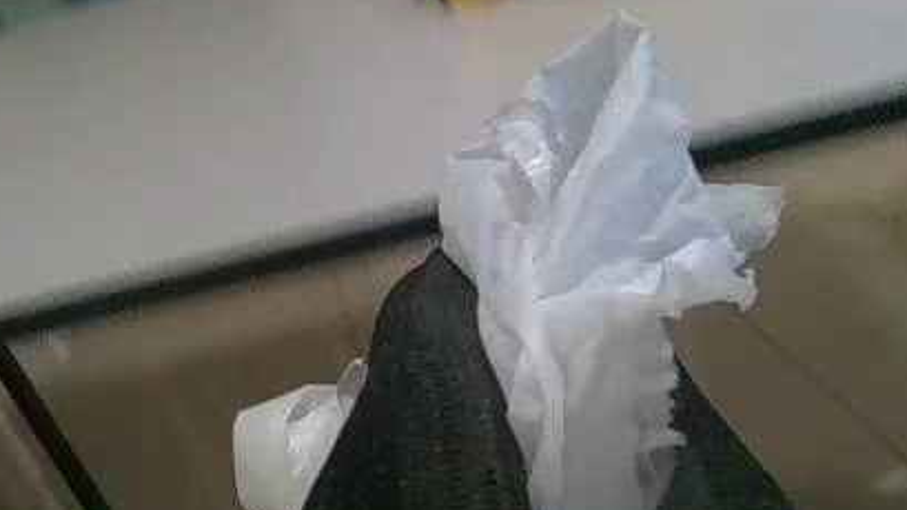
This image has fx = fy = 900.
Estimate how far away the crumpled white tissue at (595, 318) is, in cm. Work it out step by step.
Real size ~ 2.4 cm
Edges: (483, 349), (753, 275)
Size in pixels = sqrt((753 - 483)**2 + (349 - 275)**2) = 280 px
Depth = focal length * real size / size in pixels = 900 * 2.4 / 280 = 7.7 cm
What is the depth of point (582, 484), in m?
0.063
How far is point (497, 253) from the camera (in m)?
0.078
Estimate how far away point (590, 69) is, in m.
0.095
